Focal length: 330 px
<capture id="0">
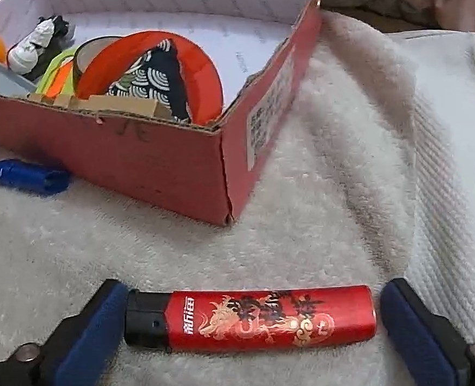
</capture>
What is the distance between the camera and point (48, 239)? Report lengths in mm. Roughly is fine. 127mm
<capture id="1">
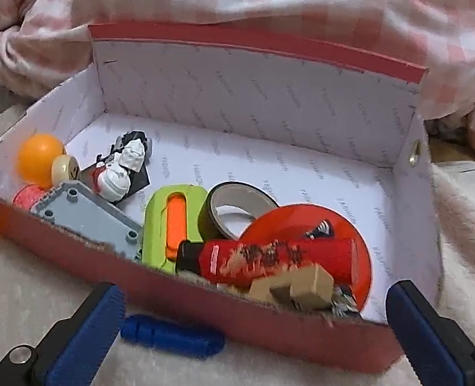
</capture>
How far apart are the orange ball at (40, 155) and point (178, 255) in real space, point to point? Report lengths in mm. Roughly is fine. 137mm
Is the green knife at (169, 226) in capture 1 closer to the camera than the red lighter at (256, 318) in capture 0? No
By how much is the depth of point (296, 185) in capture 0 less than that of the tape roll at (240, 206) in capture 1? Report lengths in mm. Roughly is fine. 40mm
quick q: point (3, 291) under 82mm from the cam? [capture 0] No
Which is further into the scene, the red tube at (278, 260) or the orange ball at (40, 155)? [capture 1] The orange ball
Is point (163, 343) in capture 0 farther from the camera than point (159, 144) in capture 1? No
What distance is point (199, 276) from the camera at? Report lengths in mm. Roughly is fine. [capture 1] 146mm
